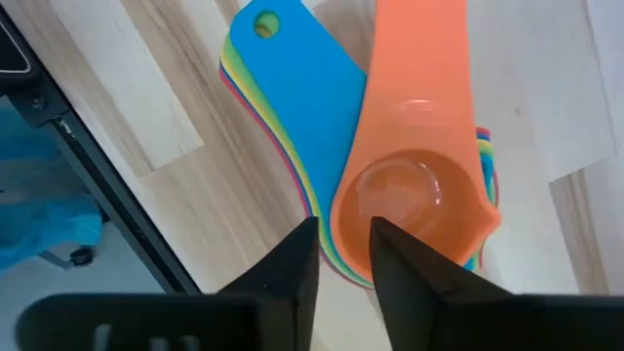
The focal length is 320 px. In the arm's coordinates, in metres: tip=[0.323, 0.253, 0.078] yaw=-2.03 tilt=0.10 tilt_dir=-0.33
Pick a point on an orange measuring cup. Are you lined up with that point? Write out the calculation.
Orange measuring cup: pixel (414, 195)
Where the gripper would land: (345, 219)
Offset right in the picture: about 0.028 m
Offset up in the picture: about 0.007 m
Picture right, in the arm's axes = (cos(yaw), sin(yaw)) = (cos(-2.03), sin(-2.03)) = (-0.443, -0.896)
Picture up, in the arm's axes = (-sin(yaw), cos(yaw)) = (0.896, -0.443)
Move = offset right * picture right + offset up * picture up = 0.028 * (-0.443, -0.896) + 0.007 * (0.896, -0.443) = (-0.006, -0.028) m
Target = tip + move = (0.323, 0.253) + (-0.006, -0.028) = (0.317, 0.225) m
Distance to move = sqrt((-0.006)^2 + (-0.028)^2) = 0.029 m
Lined up (within 0.02 m)? 0.029 >= 0.02, so no
